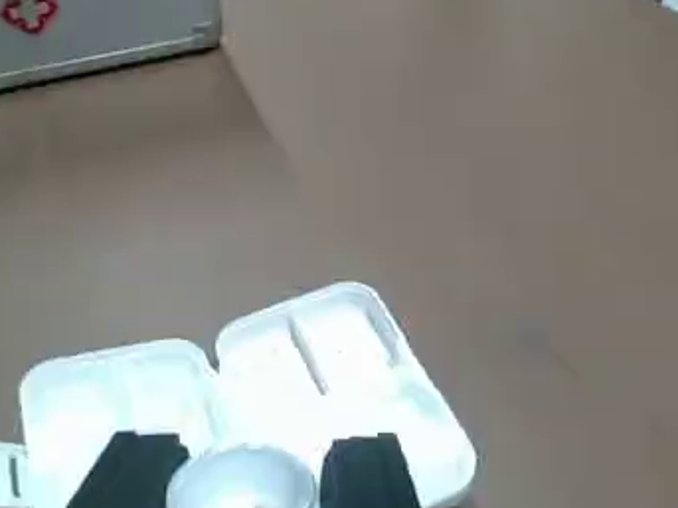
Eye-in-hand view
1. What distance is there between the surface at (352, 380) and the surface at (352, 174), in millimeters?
About 155 millimeters.
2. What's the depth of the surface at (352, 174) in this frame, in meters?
About 0.435 meters.
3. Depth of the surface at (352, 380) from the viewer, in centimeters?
About 31.3 centimeters.
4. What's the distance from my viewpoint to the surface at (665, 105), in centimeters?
About 49.6 centimeters.
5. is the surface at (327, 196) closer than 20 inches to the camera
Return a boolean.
True
